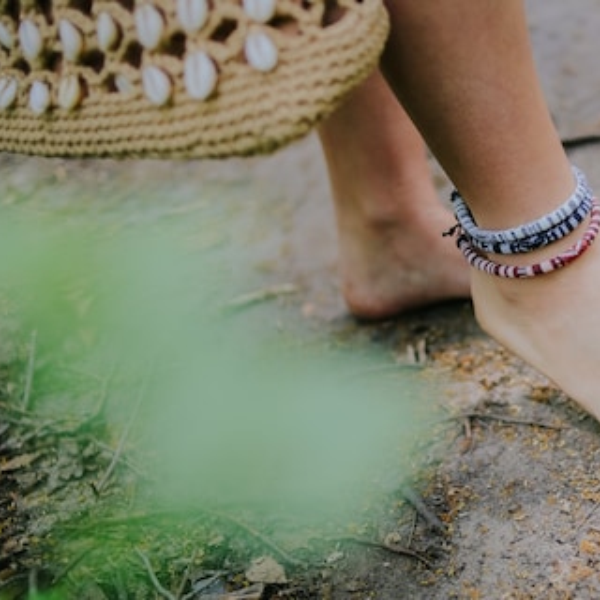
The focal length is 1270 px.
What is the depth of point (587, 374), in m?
0.749
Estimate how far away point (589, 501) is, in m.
0.699
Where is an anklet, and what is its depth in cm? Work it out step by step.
Location: (535, 267)
Edge pixels: (471, 265), (595, 239)
Apparent span = sqrt((595 - 471)^2 + (265 - 239)^2) = 127 px
Real span ≈ 7.4 cm
Depth = focal length * real span / apparent span = 1270 * 7.4 / 127 = 74.0 cm
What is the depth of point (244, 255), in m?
1.002
